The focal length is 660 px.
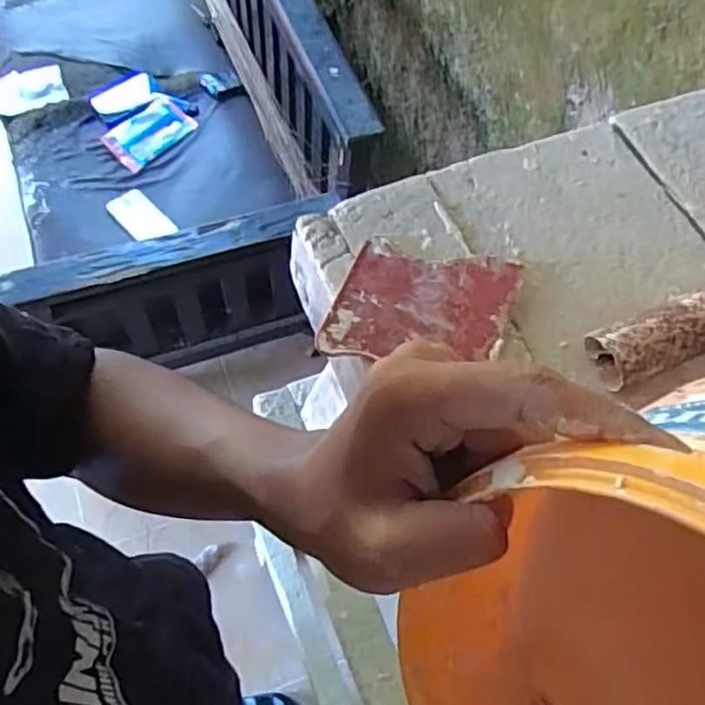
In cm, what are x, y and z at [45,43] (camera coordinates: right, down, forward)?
(-68.0, -68.5, 147.2)

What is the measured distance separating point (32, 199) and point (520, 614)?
137.1cm

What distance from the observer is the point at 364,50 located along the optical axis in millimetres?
1547

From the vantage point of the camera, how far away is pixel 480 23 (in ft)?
3.28

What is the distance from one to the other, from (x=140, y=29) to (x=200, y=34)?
0.13 metres

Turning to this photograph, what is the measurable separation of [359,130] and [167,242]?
38.2 centimetres

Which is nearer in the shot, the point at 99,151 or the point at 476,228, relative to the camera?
the point at 476,228

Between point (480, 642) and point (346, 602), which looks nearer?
point (480, 642)

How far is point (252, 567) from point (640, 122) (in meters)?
1.20

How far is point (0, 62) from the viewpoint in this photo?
4.915ft

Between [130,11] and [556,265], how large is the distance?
1467mm

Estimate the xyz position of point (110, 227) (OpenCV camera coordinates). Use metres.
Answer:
(-0.483, -0.250, 1.328)

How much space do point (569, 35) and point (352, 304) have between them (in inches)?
24.30

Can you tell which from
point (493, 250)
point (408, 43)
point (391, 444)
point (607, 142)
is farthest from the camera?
point (408, 43)

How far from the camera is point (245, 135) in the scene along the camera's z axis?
1.42 m

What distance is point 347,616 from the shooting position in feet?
2.11

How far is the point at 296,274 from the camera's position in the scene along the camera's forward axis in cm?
48.9

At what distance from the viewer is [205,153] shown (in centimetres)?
139.3

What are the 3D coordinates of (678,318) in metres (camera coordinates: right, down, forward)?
(0.190, -0.019, 0.386)

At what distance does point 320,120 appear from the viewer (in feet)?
3.85

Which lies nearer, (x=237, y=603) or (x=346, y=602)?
(x=346, y=602)

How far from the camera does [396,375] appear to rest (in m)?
0.20

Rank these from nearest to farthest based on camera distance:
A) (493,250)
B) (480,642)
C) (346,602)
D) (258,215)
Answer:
(480,642), (493,250), (346,602), (258,215)
